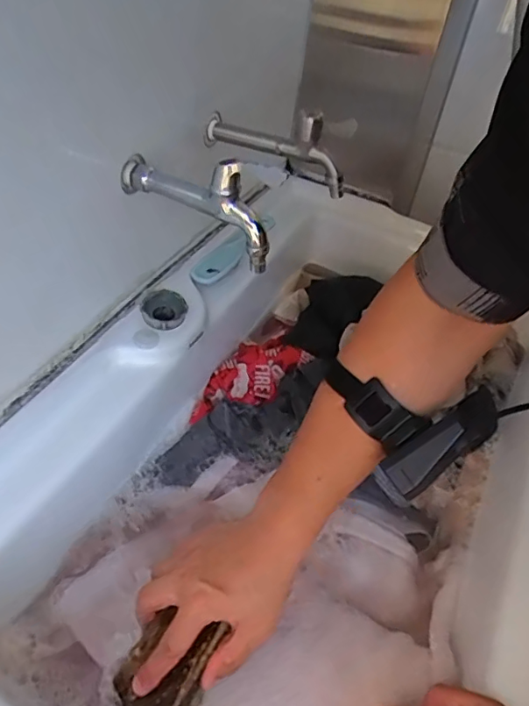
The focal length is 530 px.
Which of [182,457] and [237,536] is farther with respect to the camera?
[182,457]

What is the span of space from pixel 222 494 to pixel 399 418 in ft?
0.830

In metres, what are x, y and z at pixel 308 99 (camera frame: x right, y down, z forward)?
(0.074, -0.425, 0.877)

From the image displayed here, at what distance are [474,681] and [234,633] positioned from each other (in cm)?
19.4

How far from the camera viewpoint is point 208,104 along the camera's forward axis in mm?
603

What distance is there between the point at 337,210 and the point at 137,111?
410 millimetres

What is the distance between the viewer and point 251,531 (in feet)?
1.481

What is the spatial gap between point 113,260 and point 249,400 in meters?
0.244

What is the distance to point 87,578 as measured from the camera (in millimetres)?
519

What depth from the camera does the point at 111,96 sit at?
47.0 centimetres

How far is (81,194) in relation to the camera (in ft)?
1.742

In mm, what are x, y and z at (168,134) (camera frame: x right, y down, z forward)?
(-108, -245, 577)

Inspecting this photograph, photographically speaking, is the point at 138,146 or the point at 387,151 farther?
the point at 387,151

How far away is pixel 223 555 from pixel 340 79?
79.4 cm

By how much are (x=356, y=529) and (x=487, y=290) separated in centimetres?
31.0

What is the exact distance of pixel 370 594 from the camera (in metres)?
0.541

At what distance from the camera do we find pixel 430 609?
0.528m

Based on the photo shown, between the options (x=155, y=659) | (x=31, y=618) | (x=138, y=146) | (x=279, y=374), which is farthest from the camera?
(x=279, y=374)

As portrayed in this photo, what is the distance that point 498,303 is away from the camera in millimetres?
372

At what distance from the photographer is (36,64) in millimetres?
359

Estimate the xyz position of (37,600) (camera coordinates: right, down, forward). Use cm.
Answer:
(-21.8, 23.6, 50.2)

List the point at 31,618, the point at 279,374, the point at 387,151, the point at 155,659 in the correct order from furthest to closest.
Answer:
the point at 387,151
the point at 279,374
the point at 31,618
the point at 155,659

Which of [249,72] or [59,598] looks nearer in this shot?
[59,598]
